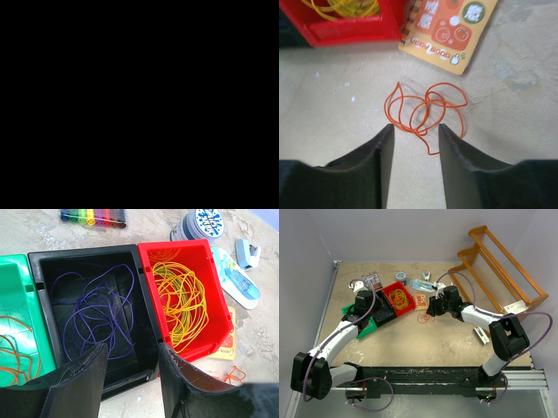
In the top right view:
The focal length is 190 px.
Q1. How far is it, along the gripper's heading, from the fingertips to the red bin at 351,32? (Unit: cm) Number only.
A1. 10.9

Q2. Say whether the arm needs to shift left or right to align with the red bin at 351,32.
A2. left

